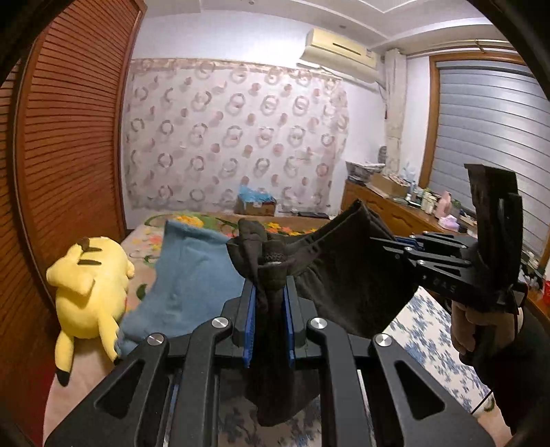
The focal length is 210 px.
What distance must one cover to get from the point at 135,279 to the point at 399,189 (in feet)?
6.62

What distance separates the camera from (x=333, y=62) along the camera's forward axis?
4.935ft

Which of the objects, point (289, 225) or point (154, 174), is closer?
point (289, 225)

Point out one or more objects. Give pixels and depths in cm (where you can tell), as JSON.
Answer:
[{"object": "pants", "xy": [330, 272]}, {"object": "plush toy", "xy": [92, 285], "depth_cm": 37.5}, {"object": "box", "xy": [256, 205], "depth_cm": 186.9}]

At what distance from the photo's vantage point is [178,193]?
6.238 feet

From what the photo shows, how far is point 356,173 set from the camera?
2103 millimetres

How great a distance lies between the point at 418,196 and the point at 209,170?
1973mm

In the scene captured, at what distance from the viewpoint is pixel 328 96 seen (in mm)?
1778

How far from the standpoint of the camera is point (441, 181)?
4.806ft

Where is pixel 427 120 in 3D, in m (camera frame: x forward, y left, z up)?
(1.413, -1.508, 1.066)

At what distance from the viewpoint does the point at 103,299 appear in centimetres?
38.1

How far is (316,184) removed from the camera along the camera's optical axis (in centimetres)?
214.8

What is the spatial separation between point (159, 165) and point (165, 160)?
7.8 centimetres

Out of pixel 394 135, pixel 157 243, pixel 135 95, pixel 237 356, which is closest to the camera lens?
pixel 237 356

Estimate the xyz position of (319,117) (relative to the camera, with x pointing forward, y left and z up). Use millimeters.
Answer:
(1862, -494, 1136)

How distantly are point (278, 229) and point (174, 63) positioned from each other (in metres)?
1.78

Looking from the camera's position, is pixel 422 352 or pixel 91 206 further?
pixel 91 206

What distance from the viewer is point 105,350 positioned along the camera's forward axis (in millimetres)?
332
